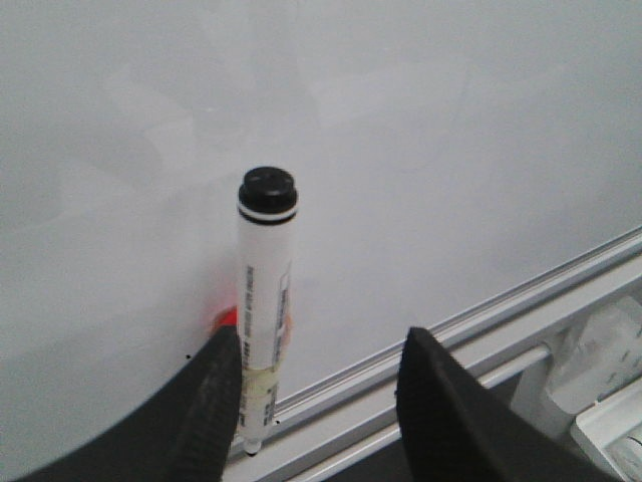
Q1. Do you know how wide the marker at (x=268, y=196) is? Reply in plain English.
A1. 15 mm, roughly.

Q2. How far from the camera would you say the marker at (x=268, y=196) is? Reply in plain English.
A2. Estimated at 120 mm.

